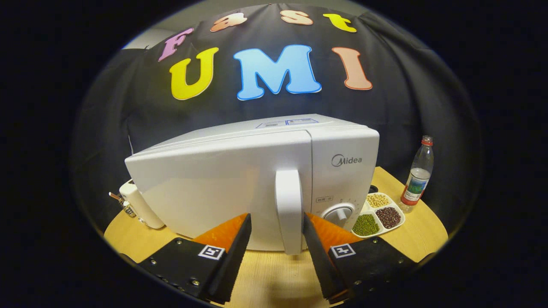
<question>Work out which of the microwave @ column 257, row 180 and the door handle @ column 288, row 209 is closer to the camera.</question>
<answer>door handle</answer>
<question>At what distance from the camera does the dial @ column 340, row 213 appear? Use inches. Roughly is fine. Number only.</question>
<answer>5</answer>
